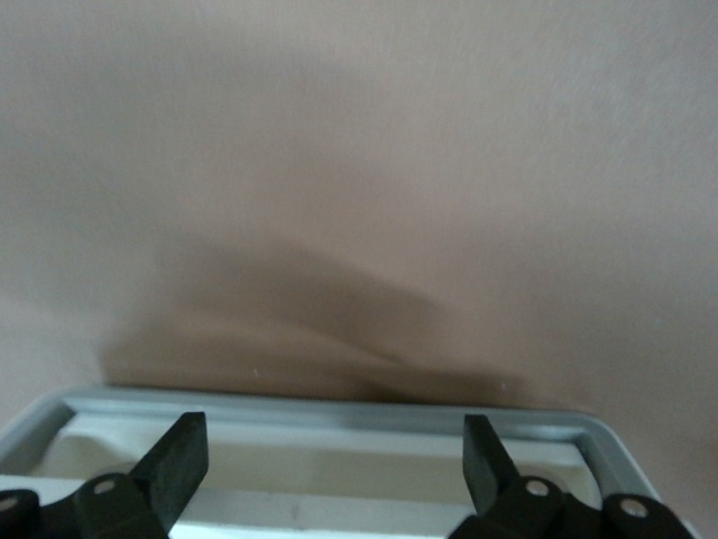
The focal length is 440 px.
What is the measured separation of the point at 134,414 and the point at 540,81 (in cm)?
23.6

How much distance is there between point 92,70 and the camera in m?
0.170

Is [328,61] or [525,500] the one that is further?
[328,61]

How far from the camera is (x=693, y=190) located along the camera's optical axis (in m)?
0.168

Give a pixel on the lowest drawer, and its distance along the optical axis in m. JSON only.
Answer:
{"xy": [337, 450], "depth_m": 0.199}

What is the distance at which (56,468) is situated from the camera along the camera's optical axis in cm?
19.9

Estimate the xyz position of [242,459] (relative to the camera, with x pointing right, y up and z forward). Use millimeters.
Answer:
(-54, -83, 194)

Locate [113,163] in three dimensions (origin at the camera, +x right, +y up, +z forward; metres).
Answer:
(-0.107, 0.048, 0.185)

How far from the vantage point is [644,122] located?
16.0 centimetres

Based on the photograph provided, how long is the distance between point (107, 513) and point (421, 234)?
0.141m

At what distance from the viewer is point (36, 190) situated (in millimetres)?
193

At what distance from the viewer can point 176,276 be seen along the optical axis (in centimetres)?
20.5

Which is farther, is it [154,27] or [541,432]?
[541,432]

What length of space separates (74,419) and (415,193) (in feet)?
0.656

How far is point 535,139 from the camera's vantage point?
16.6cm

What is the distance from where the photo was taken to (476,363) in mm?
210

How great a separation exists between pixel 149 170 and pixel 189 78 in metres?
0.043

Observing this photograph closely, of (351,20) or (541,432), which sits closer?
(351,20)
